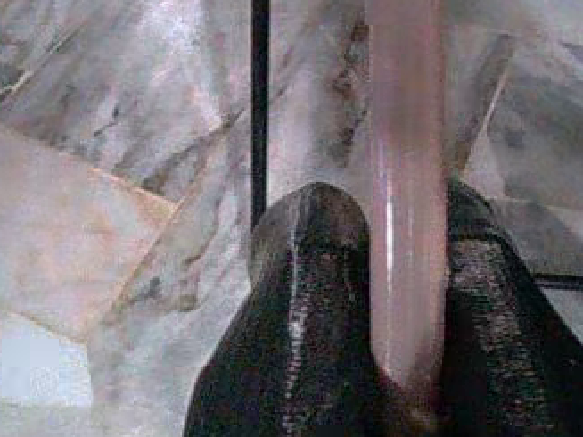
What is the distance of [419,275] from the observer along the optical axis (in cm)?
6.5

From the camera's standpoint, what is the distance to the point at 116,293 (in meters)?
0.843

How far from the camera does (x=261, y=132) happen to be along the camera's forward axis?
2.373 feet

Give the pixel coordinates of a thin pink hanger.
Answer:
(410, 9)

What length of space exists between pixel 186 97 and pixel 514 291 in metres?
0.948

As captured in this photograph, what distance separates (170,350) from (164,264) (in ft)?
0.341

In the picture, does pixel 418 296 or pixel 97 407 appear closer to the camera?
pixel 418 296

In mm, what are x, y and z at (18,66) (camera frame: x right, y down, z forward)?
(-378, -211, 1008)

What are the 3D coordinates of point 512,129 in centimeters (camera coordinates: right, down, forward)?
(29.7, -12.0, 95.9)

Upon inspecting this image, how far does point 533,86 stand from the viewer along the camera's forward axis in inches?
39.23

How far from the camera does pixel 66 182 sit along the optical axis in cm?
91.5

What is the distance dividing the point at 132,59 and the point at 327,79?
275 millimetres

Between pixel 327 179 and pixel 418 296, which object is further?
pixel 327 179

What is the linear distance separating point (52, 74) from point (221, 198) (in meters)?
0.316

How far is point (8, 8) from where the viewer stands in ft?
3.495

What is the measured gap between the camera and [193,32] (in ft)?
3.429

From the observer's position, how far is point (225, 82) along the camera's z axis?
997 millimetres

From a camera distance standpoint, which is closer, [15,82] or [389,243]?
[389,243]
